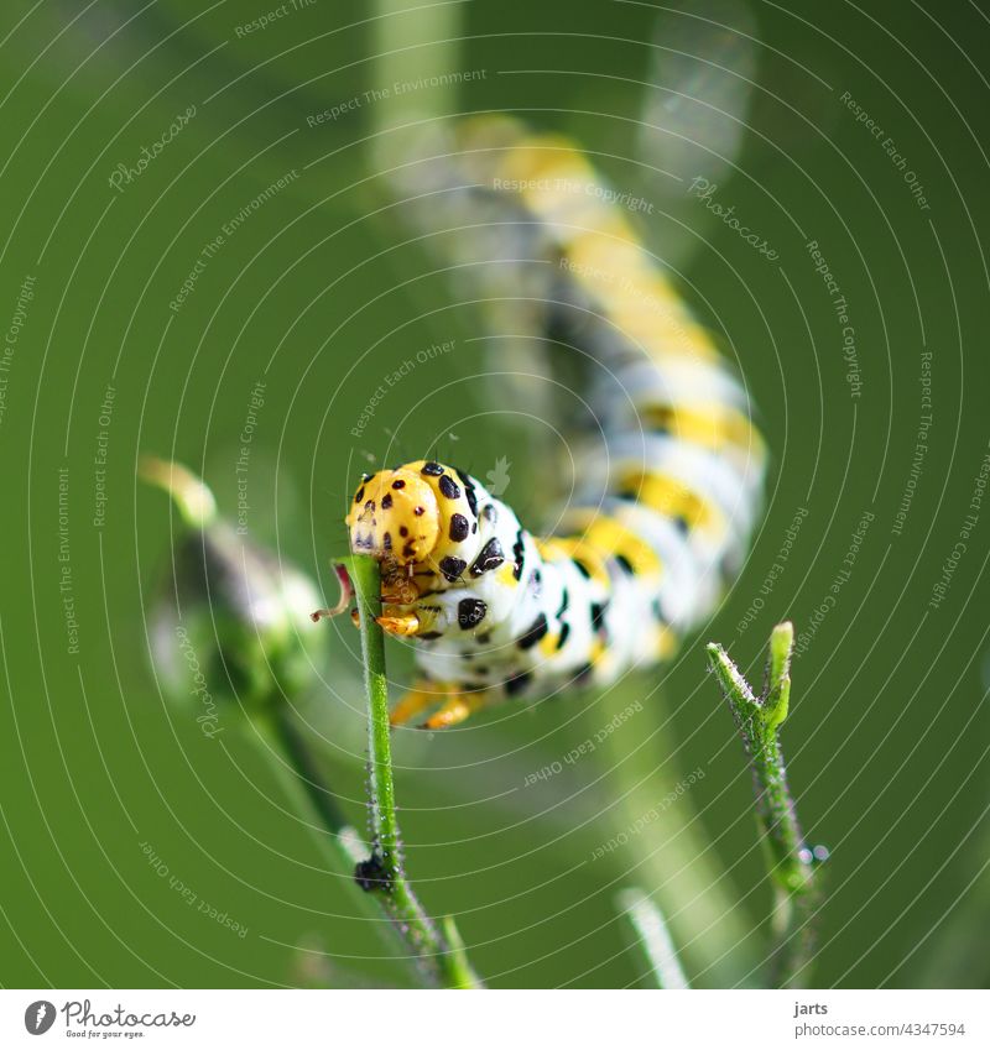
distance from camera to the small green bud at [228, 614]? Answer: 8.3 cm.
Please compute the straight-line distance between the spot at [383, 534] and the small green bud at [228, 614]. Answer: 0.8 cm.
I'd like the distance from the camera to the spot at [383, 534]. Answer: 8.3 cm.
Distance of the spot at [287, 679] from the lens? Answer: 8.4 cm.
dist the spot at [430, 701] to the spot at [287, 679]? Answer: 1.4 cm.
